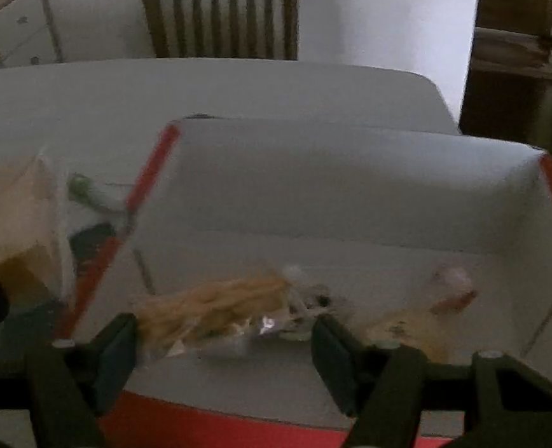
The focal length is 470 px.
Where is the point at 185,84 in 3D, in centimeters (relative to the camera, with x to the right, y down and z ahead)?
(-11.6, -18.1, 59.1)

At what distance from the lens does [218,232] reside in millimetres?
389

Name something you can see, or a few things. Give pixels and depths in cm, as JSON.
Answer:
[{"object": "crinkly orange snack packet", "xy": [219, 311], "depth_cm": 14.0}]

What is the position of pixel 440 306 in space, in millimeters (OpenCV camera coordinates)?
(109, 54, 297)

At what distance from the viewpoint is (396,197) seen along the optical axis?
0.343 metres

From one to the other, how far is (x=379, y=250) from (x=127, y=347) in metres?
0.282

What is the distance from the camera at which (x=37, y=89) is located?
24.27 inches

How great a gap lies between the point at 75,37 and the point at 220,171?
4.041 ft

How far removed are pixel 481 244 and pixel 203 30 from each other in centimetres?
111.1

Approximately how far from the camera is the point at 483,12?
2.482 metres

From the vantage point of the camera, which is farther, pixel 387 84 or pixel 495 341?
pixel 387 84

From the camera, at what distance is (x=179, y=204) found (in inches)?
13.74

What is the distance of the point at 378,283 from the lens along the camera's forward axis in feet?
1.145

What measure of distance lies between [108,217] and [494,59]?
246.3cm

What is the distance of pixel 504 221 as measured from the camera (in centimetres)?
33.7

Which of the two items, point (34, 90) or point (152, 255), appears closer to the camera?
point (152, 255)

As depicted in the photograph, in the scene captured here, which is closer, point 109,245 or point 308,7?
point 109,245

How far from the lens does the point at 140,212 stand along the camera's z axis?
0.274m
